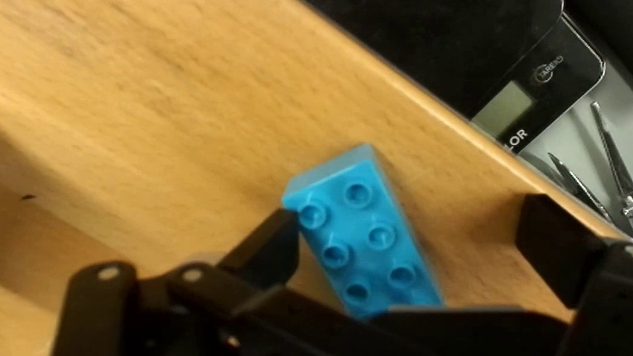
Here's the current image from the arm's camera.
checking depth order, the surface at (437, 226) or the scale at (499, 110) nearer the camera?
the surface at (437, 226)
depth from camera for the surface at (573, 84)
10.4 in
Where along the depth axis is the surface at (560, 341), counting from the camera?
3.1 in
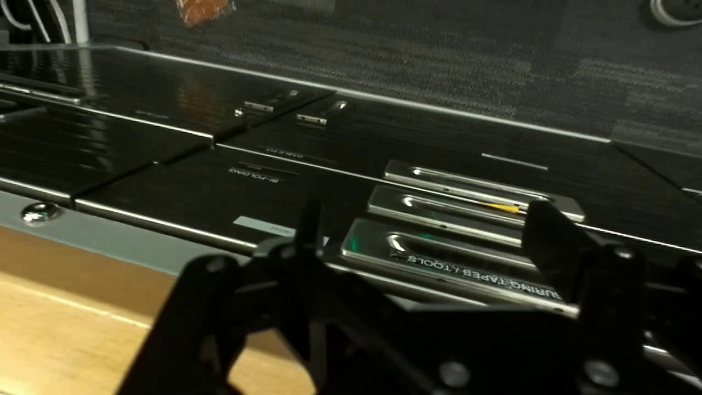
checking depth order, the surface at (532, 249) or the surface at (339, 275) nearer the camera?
the surface at (339, 275)
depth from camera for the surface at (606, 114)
30.8 in
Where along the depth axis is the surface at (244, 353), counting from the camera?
7.3 in
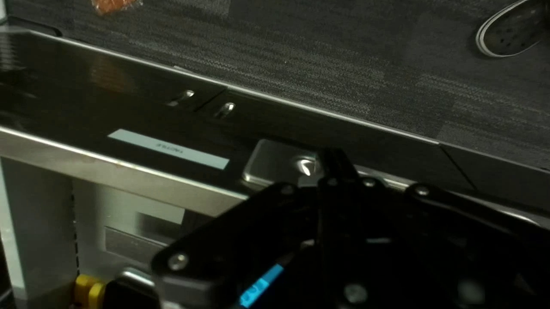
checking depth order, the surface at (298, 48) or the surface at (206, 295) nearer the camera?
the surface at (206, 295)
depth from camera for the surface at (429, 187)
4.7 in
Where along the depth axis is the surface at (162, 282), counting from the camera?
3.0 in
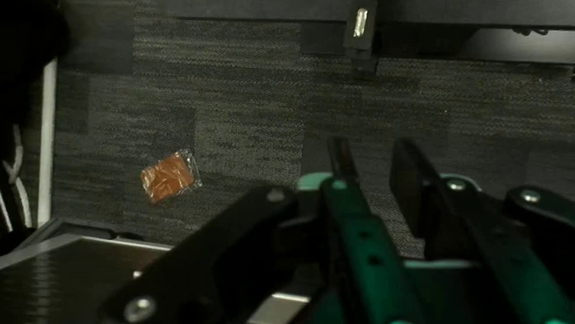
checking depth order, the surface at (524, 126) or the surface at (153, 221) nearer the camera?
the surface at (524, 126)
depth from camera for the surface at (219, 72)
46.2 in
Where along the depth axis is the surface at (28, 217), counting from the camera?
53.9 in
